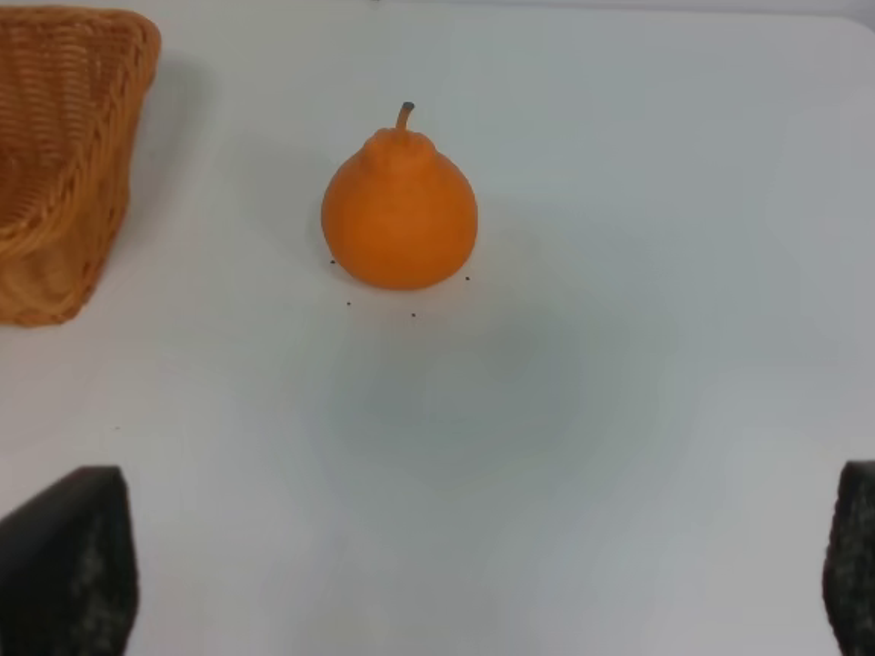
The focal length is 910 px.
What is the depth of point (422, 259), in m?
0.474
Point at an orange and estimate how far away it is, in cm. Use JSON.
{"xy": [402, 209], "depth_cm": 46.0}
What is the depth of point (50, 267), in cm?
45.2
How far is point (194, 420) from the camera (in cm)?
45.2
